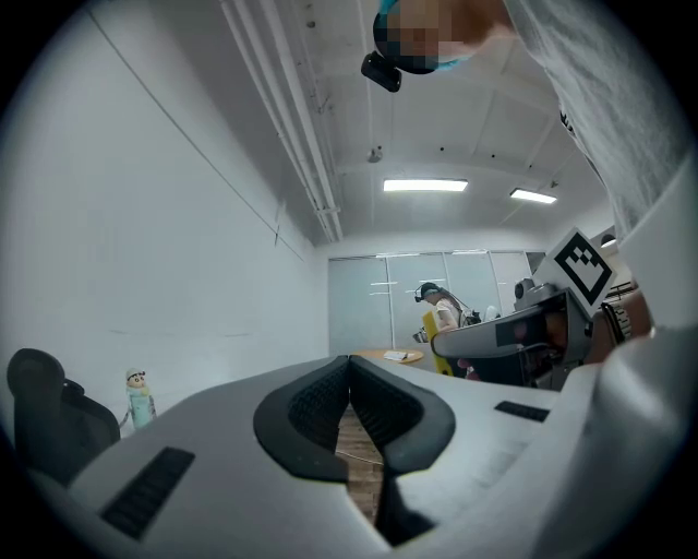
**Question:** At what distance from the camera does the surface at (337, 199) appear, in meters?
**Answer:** 2.315 m

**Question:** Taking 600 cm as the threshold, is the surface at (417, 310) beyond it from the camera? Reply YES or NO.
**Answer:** NO

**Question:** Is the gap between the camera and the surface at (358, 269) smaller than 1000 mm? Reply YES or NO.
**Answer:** NO

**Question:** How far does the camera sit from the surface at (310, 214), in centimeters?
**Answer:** 282.1 cm

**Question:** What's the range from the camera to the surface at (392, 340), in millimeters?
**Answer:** 2455 mm

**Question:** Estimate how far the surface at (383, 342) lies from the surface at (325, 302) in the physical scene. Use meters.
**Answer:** 1.127 m

